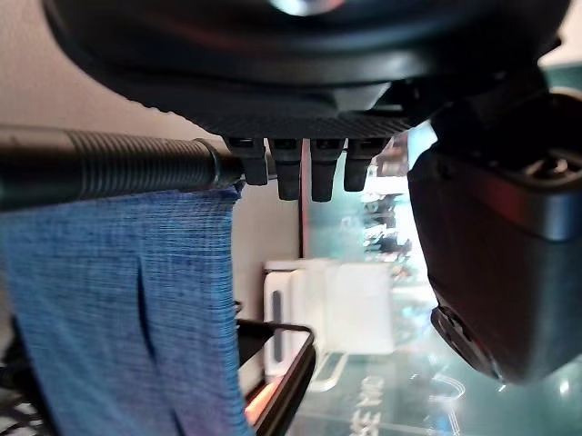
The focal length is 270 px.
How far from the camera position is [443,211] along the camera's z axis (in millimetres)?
68

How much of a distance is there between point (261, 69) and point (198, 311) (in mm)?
177

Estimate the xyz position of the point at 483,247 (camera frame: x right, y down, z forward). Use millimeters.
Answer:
(39, 4, 61)

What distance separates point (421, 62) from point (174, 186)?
0.347 ft

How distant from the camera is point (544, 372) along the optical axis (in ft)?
0.221

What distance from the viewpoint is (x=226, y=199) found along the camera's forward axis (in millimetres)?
174

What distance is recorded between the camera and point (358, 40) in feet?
0.136

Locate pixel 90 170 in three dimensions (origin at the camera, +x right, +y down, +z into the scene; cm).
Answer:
(-6.9, -1.8, 8.9)

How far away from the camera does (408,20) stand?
0.129ft

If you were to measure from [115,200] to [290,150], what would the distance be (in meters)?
0.162

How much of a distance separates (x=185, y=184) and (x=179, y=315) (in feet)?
0.372

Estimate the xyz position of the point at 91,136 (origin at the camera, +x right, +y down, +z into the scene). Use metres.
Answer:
(-0.072, -0.031, 0.093)

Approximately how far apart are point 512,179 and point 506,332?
41 millimetres

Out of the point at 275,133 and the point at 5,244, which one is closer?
the point at 275,133

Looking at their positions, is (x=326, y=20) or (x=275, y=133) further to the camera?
(x=275, y=133)

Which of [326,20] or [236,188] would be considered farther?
[236,188]

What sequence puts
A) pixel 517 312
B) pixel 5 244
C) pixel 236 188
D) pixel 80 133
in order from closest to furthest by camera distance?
pixel 517 312, pixel 80 133, pixel 236 188, pixel 5 244

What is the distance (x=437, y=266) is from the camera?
0.081 metres

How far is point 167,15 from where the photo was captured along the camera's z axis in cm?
3.9

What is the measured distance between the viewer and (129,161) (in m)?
0.099

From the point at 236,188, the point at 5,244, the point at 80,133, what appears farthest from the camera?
the point at 5,244

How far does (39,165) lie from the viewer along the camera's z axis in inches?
3.09
